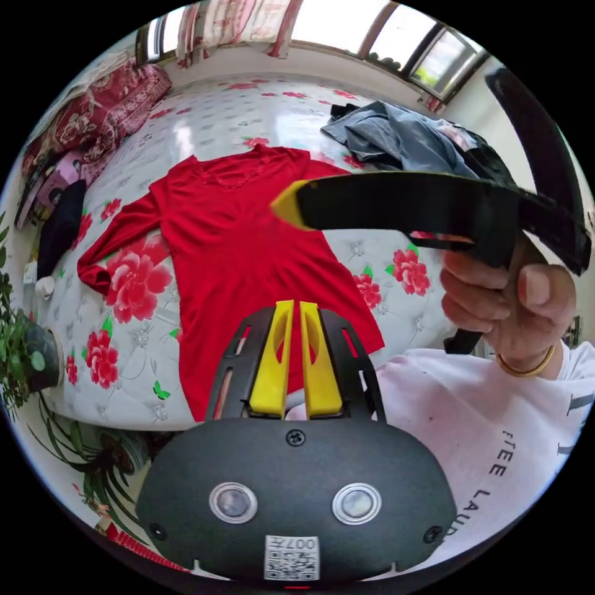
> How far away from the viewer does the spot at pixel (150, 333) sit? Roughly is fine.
~0.26 m.
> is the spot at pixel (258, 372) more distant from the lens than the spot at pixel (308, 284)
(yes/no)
No.
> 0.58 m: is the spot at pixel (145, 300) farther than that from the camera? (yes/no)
No.
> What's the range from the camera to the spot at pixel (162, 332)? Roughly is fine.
~0.26 m.
